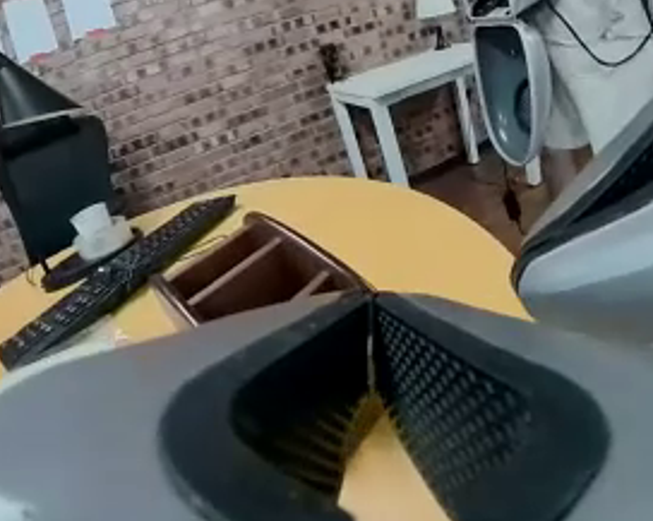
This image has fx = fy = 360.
Between the spot at x=178, y=147 and the spot at x=166, y=229, which is nearer the lens?
In this photo, of the spot at x=166, y=229 and the spot at x=178, y=147, the one closer to the camera is the spot at x=166, y=229.
How far back from the lens is the spot at x=435, y=193? Roughly is fine.
Measured from the camera, the spot at x=435, y=193 is 2.0 m away.
Check whether the distance from the camera to the spot at x=219, y=75 exceeds 2 m. True or false?
False.
Please report the distance between the lens and the spot at x=406, y=385. Roughly is fine.
The image puts the spot at x=406, y=385 at a depth of 0.1 m.
